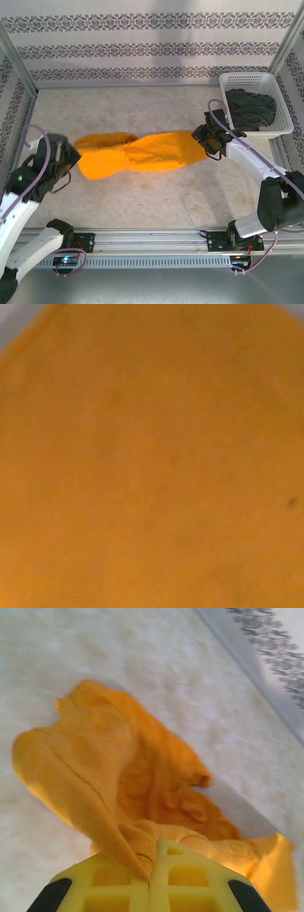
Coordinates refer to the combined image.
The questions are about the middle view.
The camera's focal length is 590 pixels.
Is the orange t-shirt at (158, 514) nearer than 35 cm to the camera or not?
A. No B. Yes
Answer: B. Yes
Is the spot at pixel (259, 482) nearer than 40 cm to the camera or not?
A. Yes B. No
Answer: A. Yes
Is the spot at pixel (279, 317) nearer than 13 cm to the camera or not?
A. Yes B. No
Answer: B. No
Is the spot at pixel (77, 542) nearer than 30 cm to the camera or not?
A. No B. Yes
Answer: B. Yes
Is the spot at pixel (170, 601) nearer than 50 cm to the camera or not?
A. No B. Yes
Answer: B. Yes
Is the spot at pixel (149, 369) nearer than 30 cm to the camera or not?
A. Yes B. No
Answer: A. Yes
